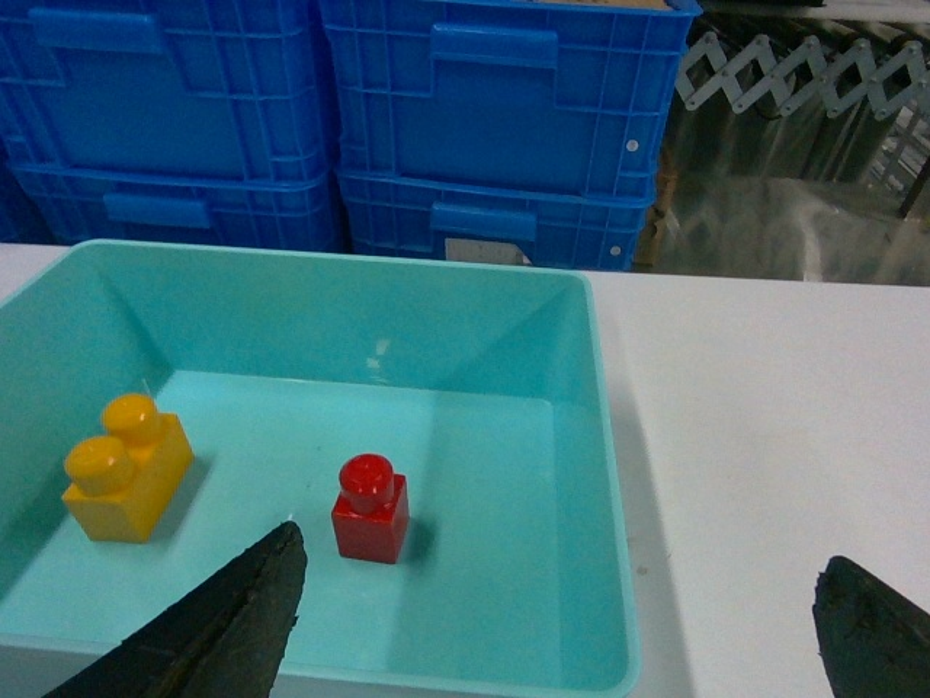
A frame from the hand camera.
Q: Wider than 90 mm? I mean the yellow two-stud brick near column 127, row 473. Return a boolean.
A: False
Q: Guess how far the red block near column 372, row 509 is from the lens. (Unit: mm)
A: About 280 mm.
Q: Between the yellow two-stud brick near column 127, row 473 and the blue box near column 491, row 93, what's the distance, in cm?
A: About 40.8 cm.
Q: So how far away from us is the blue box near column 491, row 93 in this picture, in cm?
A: About 50.7 cm.
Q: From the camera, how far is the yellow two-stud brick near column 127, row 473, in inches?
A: About 11.5 in.
